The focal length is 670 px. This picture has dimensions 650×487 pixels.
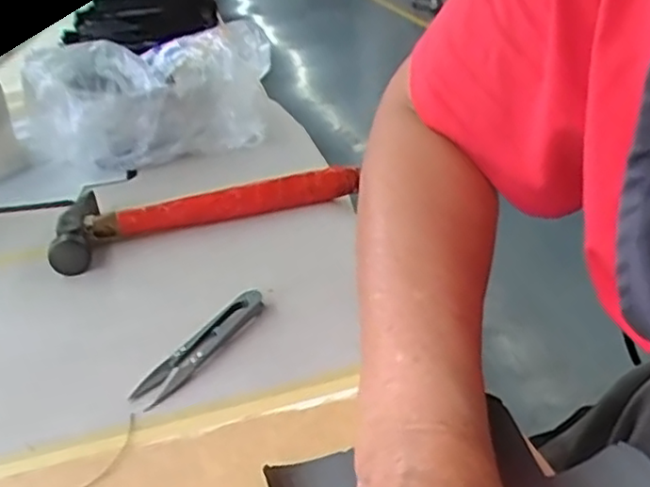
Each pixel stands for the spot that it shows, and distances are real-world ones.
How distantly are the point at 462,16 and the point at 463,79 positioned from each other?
0.098ft

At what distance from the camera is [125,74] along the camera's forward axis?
0.62 m

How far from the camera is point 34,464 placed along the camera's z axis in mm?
331

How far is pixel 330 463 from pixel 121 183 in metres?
0.39

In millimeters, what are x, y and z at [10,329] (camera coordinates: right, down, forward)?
(-205, 56, 438)

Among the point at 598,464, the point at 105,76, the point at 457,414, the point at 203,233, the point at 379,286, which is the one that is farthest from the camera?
the point at 105,76

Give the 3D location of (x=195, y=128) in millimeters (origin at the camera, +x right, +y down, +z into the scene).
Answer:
(-122, -108, 633)

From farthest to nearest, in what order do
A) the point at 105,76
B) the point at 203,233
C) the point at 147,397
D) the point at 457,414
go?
the point at 105,76
the point at 203,233
the point at 147,397
the point at 457,414

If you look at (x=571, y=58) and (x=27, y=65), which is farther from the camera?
(x=27, y=65)

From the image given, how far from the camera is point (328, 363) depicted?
38.0cm

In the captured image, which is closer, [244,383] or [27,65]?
[244,383]

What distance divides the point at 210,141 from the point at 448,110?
34.7 cm

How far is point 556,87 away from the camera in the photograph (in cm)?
29.5

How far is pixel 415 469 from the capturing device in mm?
234

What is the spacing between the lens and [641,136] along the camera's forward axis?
9.35 inches

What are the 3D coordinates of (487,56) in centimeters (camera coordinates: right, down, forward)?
(7.7, -8.9, 32.1)

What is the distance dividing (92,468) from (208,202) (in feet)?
0.80

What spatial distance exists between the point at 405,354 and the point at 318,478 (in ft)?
0.25

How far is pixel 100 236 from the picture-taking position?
0.51 m

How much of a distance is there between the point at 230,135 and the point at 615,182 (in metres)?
0.43

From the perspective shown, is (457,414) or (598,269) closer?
(457,414)

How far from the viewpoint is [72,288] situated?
0.47 meters

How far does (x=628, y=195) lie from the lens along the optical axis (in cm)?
25.1
